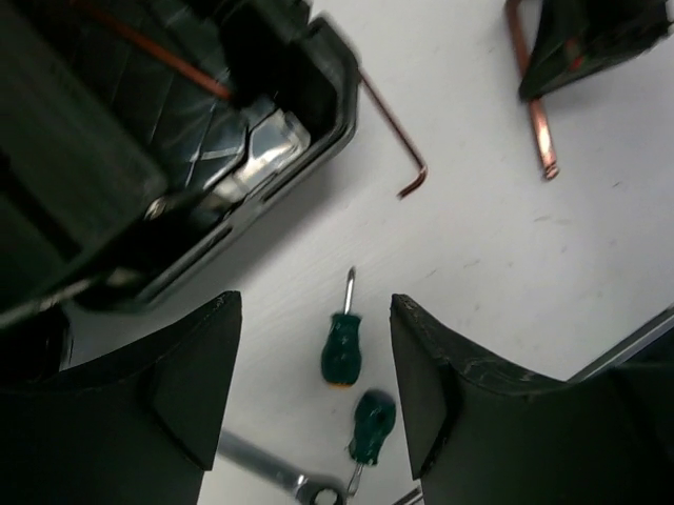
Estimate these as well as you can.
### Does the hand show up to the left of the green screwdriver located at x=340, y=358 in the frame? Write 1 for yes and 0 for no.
1

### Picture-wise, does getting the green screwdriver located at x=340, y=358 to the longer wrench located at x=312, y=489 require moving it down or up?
down

